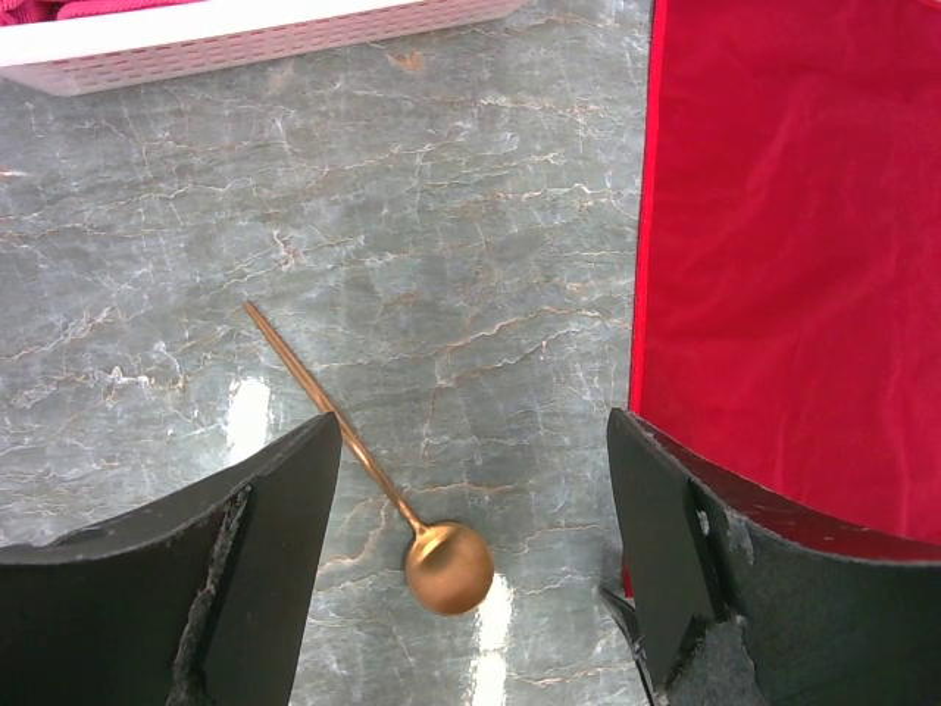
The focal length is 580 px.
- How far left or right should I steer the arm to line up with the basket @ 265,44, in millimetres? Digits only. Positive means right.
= -109
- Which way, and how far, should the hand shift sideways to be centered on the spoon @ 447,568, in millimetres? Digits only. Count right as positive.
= -16
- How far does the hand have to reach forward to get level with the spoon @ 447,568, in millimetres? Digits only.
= 32
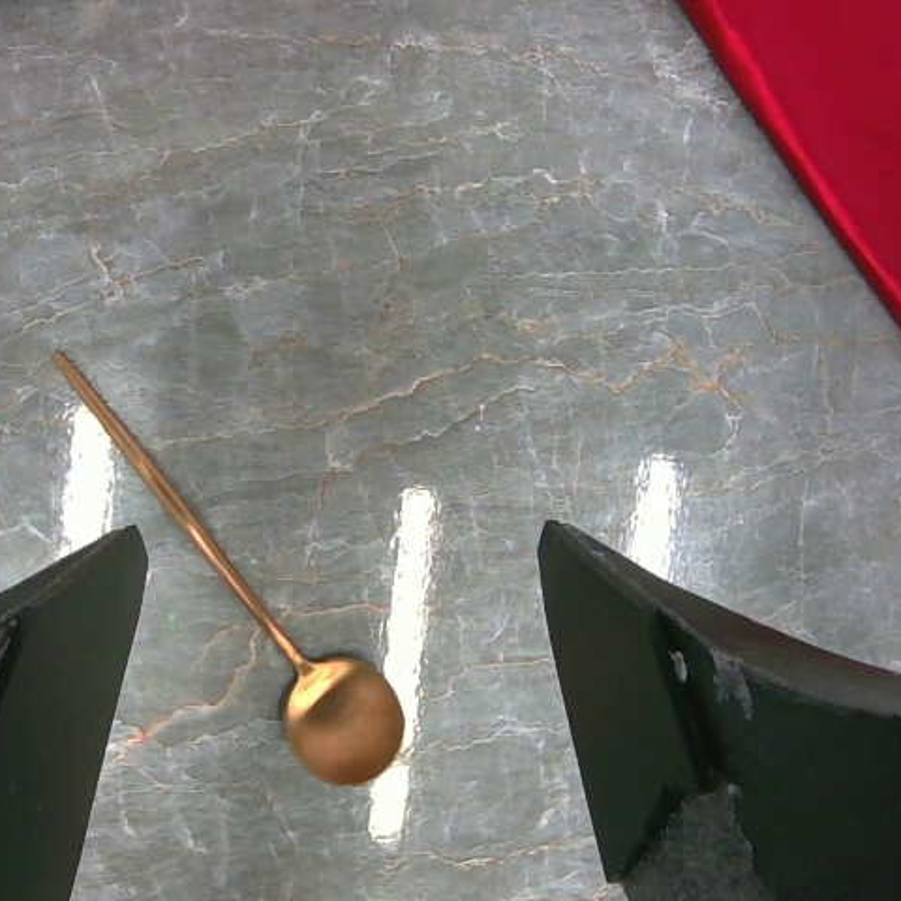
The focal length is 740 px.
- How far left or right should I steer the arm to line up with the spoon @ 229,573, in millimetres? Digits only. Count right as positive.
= -47
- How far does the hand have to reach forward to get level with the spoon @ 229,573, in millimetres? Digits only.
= 75
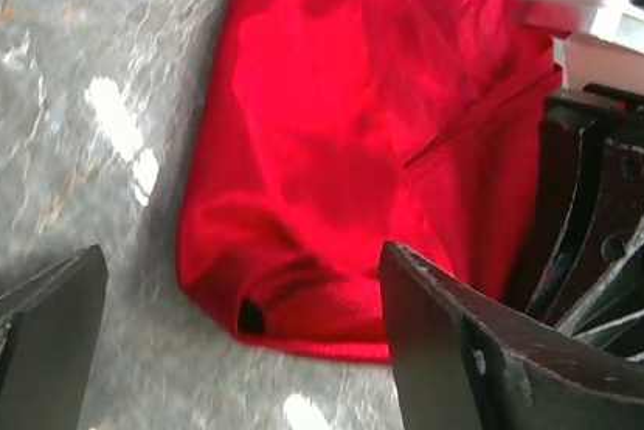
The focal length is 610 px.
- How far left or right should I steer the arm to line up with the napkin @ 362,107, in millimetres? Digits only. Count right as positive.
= 45
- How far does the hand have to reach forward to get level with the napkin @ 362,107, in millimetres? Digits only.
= 88
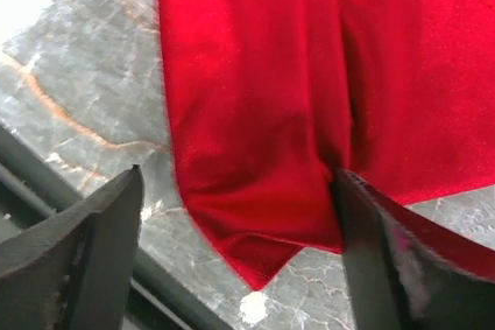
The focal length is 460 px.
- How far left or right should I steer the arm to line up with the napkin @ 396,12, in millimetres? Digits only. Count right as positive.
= 53
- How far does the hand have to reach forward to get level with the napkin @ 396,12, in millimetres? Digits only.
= 42
